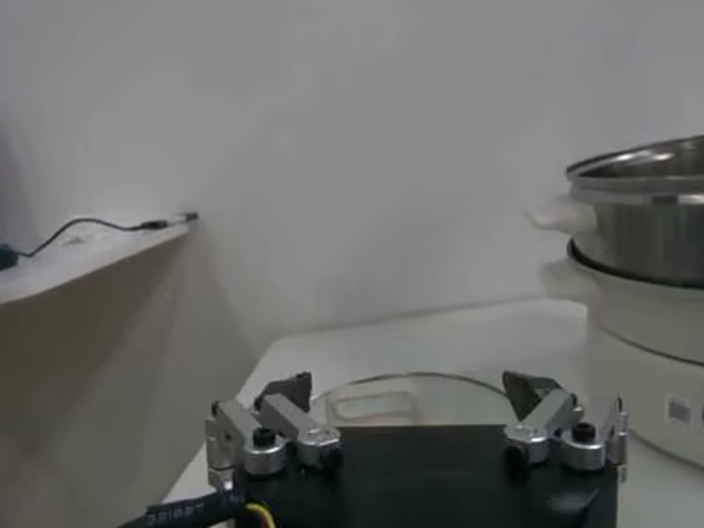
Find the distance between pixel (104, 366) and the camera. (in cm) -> 85.8 cm.
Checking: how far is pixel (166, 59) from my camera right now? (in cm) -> 71.2 cm.
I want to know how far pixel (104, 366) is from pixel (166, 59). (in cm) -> 52.1 cm.
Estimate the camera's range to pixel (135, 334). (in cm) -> 83.4 cm.
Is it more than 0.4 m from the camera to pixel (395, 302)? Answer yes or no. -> Yes.
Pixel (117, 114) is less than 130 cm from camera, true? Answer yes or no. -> Yes.
